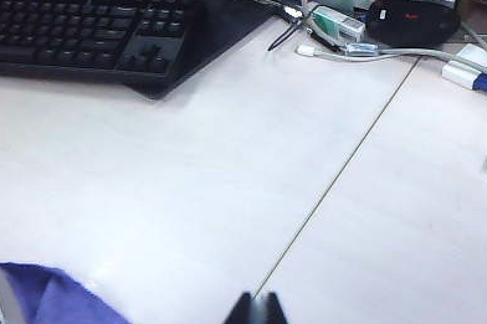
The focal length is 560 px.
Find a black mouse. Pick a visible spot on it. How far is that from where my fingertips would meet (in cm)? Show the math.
Where the fingertips would meet: pixel (257, 299), depth ~ 9.6 cm
Black mouse: pixel (398, 22), depth ~ 67.5 cm
Forward = object depth - fingertip depth = 67.5 - 9.6 = 57.9 cm
Right of the fingertips ~ 11.4 cm
Down from the fingertips ~ -10.6 cm
Distance = sqrt(forward**2 + right**2 + down**2) = sqrt(57.9**2 + 11.4**2 + (-10.6)**2) = 60.0 cm
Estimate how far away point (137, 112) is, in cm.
63.8
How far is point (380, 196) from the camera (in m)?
0.537
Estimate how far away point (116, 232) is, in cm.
52.2
